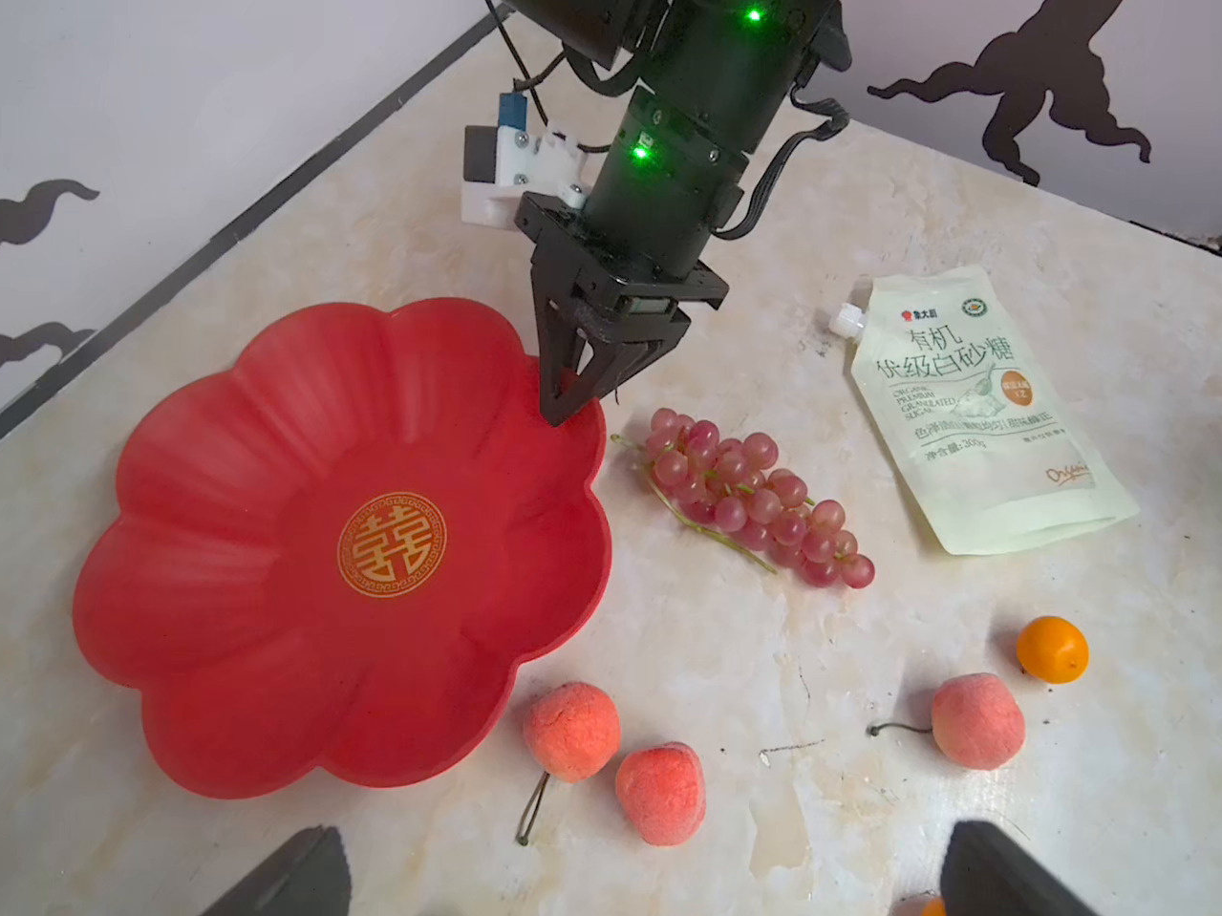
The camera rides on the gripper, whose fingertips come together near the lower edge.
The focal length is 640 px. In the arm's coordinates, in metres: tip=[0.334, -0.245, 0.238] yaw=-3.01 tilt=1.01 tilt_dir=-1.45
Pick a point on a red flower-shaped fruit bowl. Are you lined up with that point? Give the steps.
Red flower-shaped fruit bowl: at (353, 548)
Spot straight below the gripper: (620, 903)
Offset right in the picture ~ -0.150 m
Offset up in the picture ~ 0.161 m
Picture right, in the arm's axes = (cos(yaw), sin(yaw)) = (cos(-3.01), sin(-3.01)) = (-0.991, -0.131)
Picture up, in the arm's axes = (-sin(yaw), cos(yaw)) = (0.131, -0.991)
Move = offset right * picture right + offset up * picture up = -0.150 * (-0.991, -0.131) + 0.161 * (0.131, -0.991) = (0.170, -0.140) m
Goal = tip + move = (0.334, -0.245) + (0.170, -0.140) = (0.504, -0.385) m
Length of the move = sqrt(0.170**2 + (-0.140)**2) = 0.220 m
Lined up (within 0.02 m)? 0.220 >= 0.02, so no
